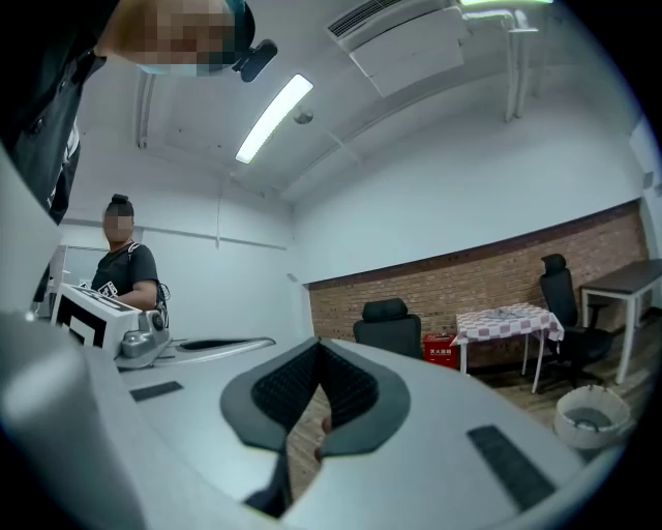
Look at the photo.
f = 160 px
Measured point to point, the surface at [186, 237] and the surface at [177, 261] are thirty-four centimetres apart.
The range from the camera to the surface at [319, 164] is two hundred ten centimetres.
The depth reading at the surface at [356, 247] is two hundred eight centimetres.
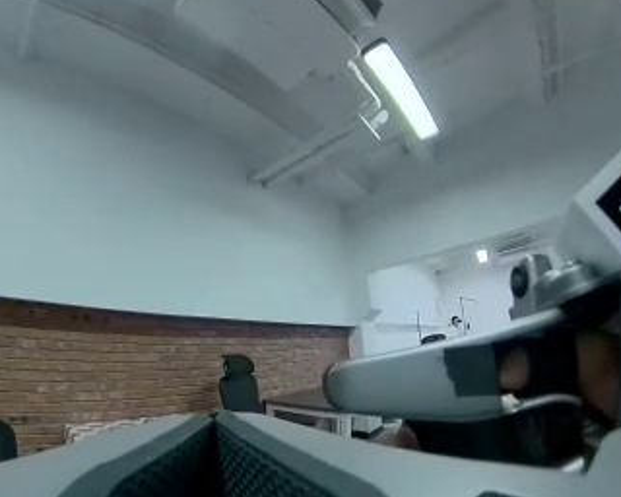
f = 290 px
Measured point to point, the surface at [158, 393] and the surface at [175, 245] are ninety-eight centimetres apart.
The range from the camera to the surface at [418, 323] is five hundred seventy-four centimetres.
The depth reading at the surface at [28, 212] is one hundred three centimetres.
